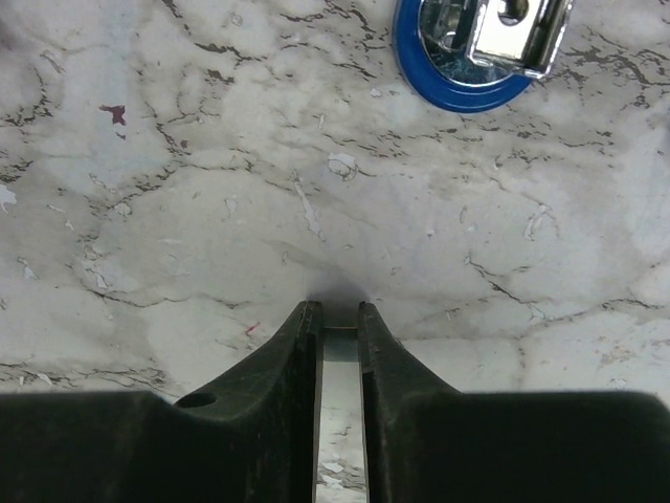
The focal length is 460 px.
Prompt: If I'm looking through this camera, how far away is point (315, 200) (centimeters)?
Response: 13.3 cm

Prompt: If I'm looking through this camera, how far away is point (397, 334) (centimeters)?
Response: 15.6 cm

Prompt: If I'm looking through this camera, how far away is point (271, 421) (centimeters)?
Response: 6.4 cm

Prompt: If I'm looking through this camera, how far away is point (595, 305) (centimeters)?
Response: 14.5 cm

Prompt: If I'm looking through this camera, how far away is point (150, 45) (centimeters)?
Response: 11.5 cm

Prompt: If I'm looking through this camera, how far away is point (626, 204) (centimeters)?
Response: 12.7 cm

